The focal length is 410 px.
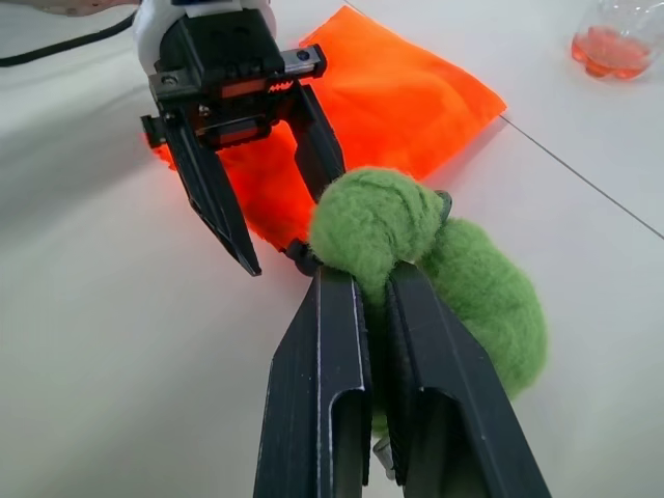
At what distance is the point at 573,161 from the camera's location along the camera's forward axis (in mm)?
289

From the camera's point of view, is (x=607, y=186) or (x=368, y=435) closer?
(x=368, y=435)

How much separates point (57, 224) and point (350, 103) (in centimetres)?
20.2

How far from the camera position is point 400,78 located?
0.978ft

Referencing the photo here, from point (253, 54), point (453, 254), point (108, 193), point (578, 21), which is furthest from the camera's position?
point (578, 21)

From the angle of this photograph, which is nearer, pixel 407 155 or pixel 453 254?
pixel 453 254

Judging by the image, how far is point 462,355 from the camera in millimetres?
63

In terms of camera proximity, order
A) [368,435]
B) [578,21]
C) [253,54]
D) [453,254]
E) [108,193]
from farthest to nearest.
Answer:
[578,21]
[108,193]
[253,54]
[453,254]
[368,435]

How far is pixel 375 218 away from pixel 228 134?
0.120m

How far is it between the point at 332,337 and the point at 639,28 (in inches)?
15.20

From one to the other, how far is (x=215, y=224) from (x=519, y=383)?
0.379 ft

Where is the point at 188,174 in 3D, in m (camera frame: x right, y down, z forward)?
(-0.055, -0.029, 0.161)

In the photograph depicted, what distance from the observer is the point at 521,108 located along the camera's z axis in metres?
0.318

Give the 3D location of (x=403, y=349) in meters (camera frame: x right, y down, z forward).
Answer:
(0.012, 0.016, 0.065)

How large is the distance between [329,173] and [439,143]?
0.129 m

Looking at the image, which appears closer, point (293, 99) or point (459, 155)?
point (293, 99)

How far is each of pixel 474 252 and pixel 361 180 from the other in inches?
1.26

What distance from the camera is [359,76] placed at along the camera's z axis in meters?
0.302

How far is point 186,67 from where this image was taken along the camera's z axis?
160 mm

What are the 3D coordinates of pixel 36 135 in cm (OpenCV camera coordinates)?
(-20.2, -7.9, 28.3)

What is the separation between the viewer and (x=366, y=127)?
27.1 cm

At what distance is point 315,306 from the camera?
0.234 feet

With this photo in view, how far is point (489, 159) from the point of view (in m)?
0.286
